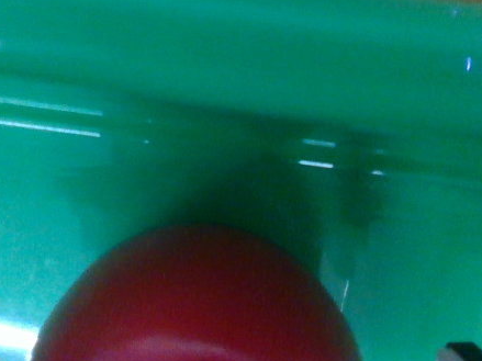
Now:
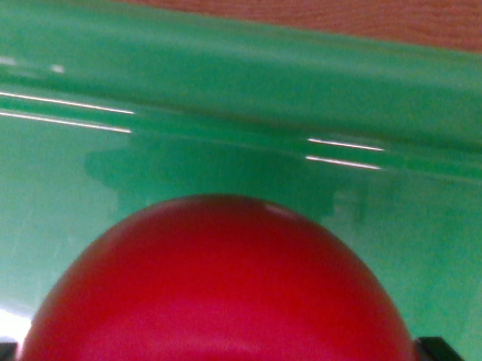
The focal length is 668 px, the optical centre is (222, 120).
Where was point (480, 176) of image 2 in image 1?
out of view
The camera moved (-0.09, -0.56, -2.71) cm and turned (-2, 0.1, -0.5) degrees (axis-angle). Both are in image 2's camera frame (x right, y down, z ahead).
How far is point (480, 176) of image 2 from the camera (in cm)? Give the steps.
In image 1: out of view, so can't triangulate
Estimated depth ≈ 21.9 cm
